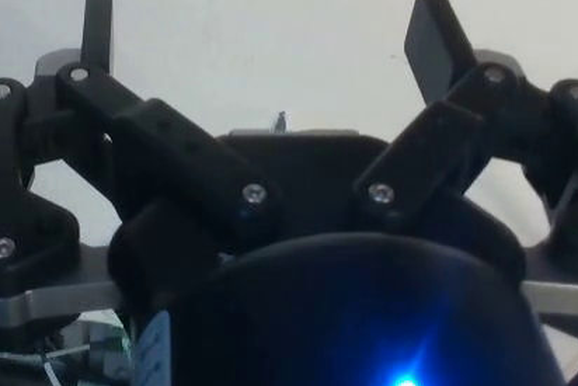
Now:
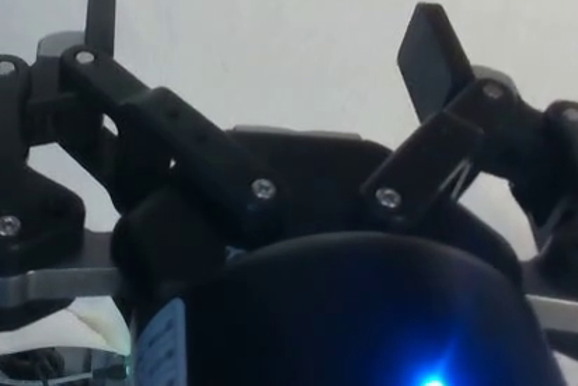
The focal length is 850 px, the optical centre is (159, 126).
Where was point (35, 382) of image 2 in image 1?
[34, 356]
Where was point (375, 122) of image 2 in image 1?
[359, 88]
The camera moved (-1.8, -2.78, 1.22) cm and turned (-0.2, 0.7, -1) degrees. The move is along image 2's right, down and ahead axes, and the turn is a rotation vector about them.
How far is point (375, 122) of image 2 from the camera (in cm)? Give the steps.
Same point in image 1: (359, 88)
Lens distortion: small
Corrected for the turn = (359, 88) rotated by (0.2, -0.7, 1) degrees = (349, 89)
Parallax in y = 89 - 122 = -33 px
Pixels from centre = 89 - 126 = -37 px
Depth = (focal length * move down - pixels from centre * move ahead) / parallax = (850 * (-2.78) - (-37) * 1.22) / (-33) = (-2363 - (-45.14)) / (-33) = -2317.86 / (-33) = 70.2 cm
